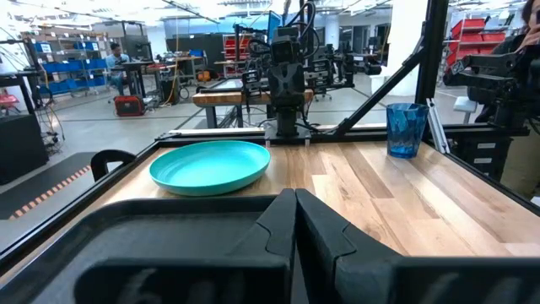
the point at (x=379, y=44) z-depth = 488.8 cm.
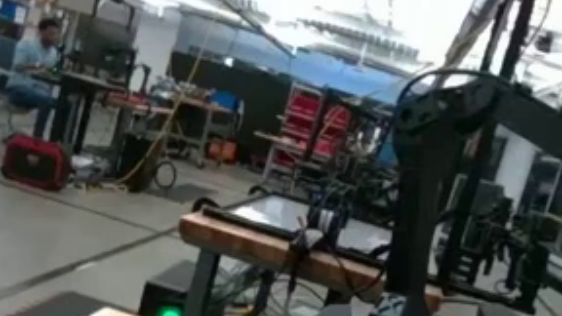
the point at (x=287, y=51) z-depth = 592.6 cm.
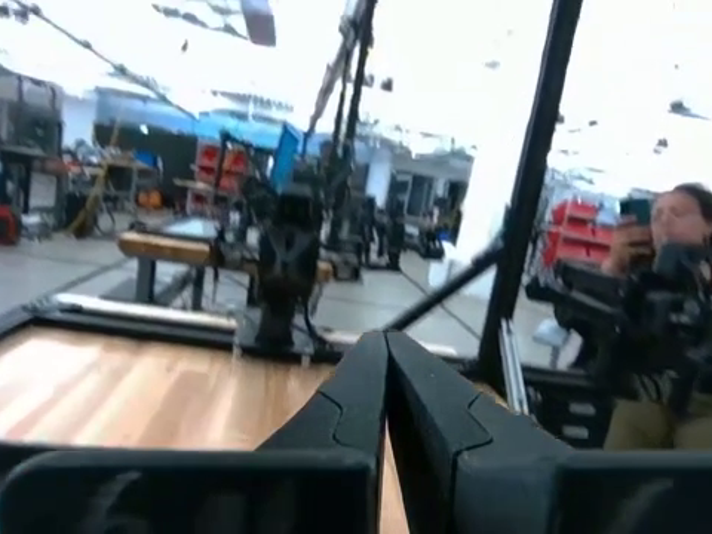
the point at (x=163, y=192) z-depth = 525.1 cm.
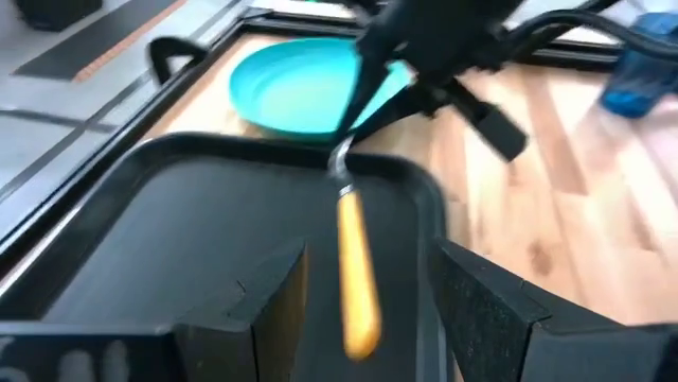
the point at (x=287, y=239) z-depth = 33.5 cm.
